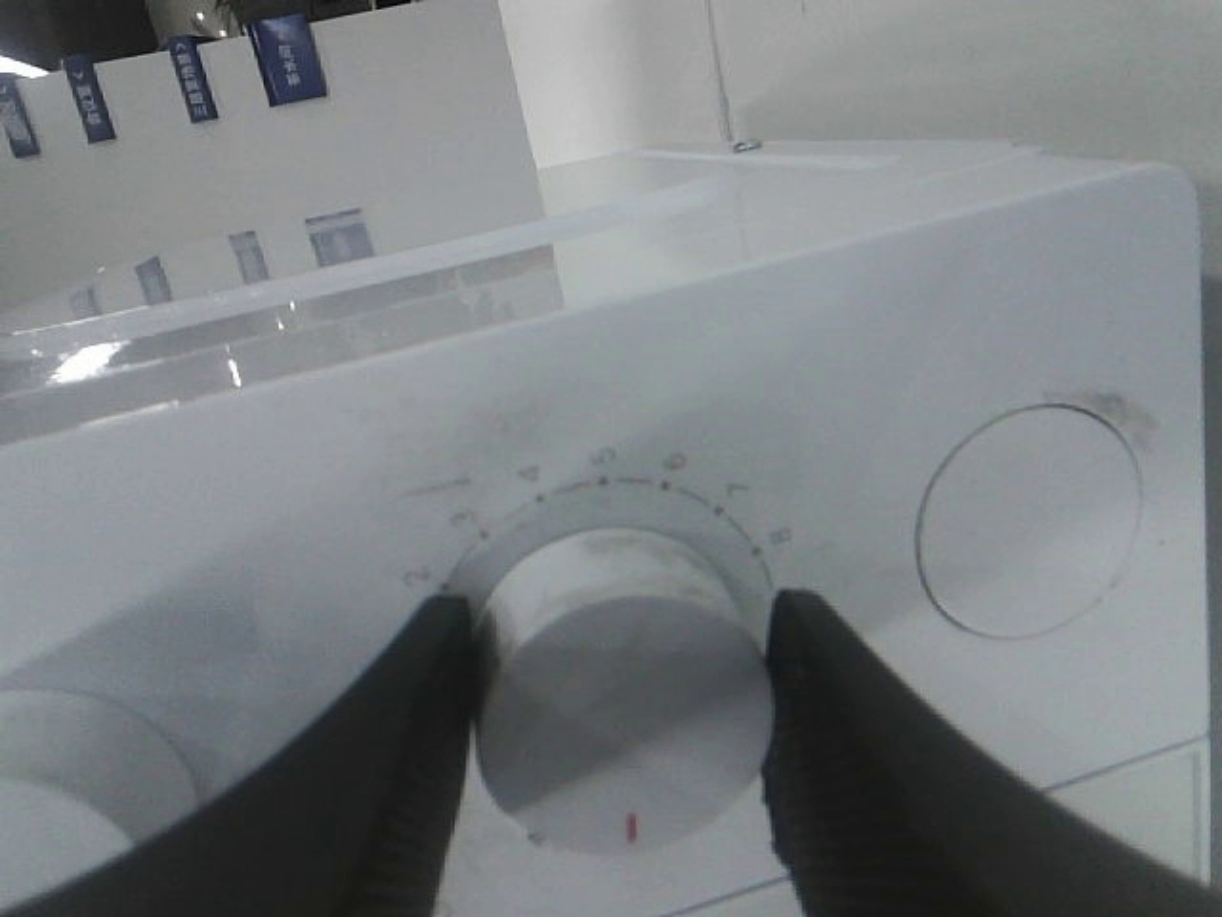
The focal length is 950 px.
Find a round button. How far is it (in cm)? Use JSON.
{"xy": [1032, 522], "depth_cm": 13.8}
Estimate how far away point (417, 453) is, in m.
0.118
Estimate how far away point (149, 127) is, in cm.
153.7
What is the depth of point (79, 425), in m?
0.111
